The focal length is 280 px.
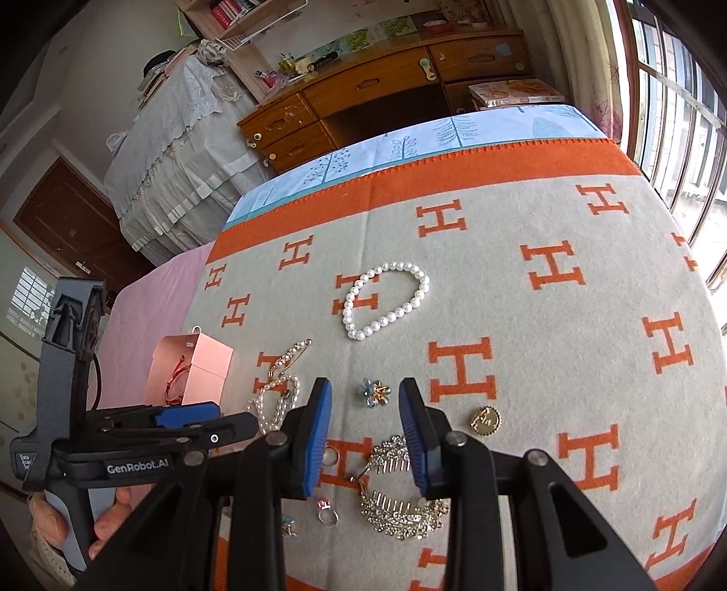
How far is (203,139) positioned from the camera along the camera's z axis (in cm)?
92.5

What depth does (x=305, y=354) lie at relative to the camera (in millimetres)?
248

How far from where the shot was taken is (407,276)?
0.239m

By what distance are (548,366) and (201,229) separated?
1728 mm

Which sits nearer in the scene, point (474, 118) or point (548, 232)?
point (548, 232)

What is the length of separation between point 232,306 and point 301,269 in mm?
116

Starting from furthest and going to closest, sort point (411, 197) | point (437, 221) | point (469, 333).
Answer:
1. point (411, 197)
2. point (437, 221)
3. point (469, 333)

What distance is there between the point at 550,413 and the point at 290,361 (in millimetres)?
220

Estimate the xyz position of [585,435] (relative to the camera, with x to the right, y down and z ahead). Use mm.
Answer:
(140, 77, 121)

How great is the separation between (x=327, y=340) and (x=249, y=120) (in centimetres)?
116.0

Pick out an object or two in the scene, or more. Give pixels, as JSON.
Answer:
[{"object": "tall barred window", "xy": [682, 113]}]

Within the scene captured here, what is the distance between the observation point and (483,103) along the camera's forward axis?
53.3 centimetres

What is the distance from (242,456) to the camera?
0.217 feet

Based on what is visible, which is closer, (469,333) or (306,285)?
(469,333)

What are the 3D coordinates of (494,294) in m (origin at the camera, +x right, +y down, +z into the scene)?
(0.099, -0.015, 0.195)

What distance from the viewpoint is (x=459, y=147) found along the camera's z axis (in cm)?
29.6

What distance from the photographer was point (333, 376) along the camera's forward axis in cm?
22.4

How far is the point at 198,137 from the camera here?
3.041 feet
